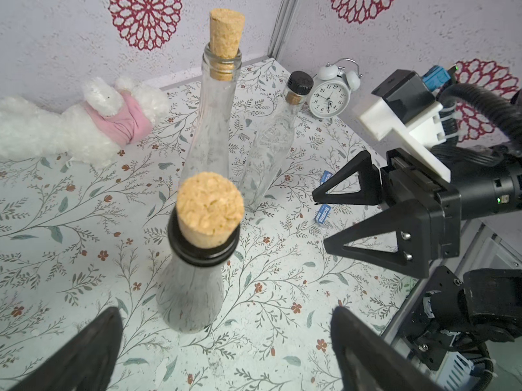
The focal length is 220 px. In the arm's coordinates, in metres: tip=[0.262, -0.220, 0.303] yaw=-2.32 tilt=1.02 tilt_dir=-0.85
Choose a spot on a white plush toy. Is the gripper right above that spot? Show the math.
White plush toy: pixel (15, 131)
Where the gripper would land: (199, 330)
Error right in the picture ≈ -0.297 m
Error up in the picture ≈ 0.240 m
Picture right, in the arm's axes = (cos(yaw), sin(yaw)) = (cos(-2.32), sin(-2.32)) = (-0.681, -0.732)
Picture up, in the arm's axes = (-sin(yaw), cos(yaw)) = (0.732, -0.681)
Move = error right × picture right + error up × picture up = -0.297 × (-0.681, -0.732) + 0.240 × (0.732, -0.681) = (0.378, 0.054) m
New position = tip + move = (0.262, -0.220) + (0.378, 0.054) = (0.640, -0.166) m
Length of the move = √(0.378² + 0.054²) = 0.382 m
Lined up (within 0.02 m)? 0.382 ≥ 0.02, so no
